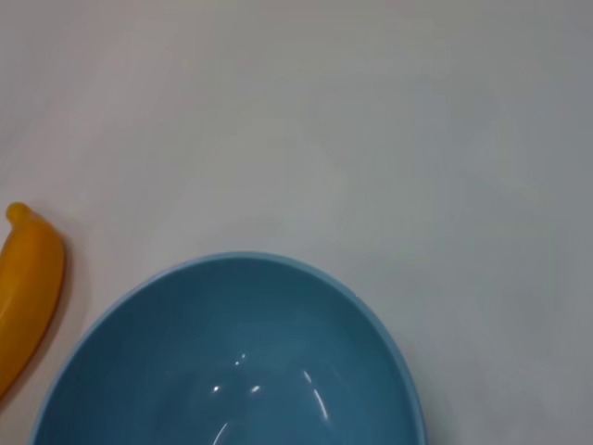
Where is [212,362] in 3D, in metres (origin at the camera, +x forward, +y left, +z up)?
(0.248, 0.040, -0.061)

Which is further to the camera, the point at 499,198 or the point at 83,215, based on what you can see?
the point at 83,215

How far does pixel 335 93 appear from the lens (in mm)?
336

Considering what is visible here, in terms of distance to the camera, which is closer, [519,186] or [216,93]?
[519,186]

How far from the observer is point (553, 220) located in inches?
10.58

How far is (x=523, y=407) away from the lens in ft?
0.777

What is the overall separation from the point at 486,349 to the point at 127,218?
8.46 inches

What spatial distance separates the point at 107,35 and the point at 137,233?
0.178 m

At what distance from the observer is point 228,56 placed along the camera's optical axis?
375 mm

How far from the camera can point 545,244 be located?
0.265m

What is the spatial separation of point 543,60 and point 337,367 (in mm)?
201

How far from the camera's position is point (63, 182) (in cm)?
36.7

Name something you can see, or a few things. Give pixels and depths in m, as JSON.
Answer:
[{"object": "bowl", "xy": [236, 356], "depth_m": 0.249}]

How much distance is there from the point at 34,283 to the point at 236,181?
12.0 cm

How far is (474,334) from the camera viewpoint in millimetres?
255

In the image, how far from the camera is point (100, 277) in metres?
0.324

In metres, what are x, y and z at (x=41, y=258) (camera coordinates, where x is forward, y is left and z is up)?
(0.303, 0.140, -0.018)

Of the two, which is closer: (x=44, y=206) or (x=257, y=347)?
(x=257, y=347)
